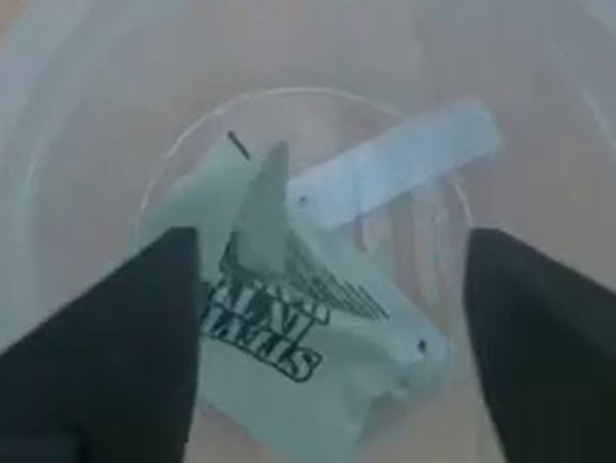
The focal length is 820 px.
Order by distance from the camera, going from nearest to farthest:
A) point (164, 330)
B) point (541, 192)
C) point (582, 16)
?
point (164, 330), point (582, 16), point (541, 192)

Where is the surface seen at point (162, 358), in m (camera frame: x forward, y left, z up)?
(0.086, 0.015, -0.013)

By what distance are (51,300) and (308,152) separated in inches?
2.33

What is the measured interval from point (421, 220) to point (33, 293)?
7.6 centimetres

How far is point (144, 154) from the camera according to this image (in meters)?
0.147

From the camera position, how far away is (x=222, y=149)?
15.2 centimetres

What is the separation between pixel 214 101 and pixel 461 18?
0.047 m

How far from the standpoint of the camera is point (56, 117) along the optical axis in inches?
4.35

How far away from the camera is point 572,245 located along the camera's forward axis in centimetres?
14.2

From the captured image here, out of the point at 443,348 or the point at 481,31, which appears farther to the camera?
the point at 443,348

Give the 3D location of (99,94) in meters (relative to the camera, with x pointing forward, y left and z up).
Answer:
(0.118, 0.031, 0.020)

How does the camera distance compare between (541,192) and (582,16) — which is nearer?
(582,16)

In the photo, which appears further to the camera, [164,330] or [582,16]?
[582,16]

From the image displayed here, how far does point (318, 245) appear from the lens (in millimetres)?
152

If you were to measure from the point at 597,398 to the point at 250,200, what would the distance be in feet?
0.272

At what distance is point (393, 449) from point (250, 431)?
27mm

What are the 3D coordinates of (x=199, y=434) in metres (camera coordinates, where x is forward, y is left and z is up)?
(0.153, 0.020, -0.037)

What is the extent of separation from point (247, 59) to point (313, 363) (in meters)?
0.057

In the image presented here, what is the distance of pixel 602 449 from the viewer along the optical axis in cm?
7.7

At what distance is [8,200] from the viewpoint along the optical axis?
10.6 cm

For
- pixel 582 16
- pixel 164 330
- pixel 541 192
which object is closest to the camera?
pixel 164 330

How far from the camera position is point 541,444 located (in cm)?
8.8

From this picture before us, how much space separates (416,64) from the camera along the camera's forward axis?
153 millimetres
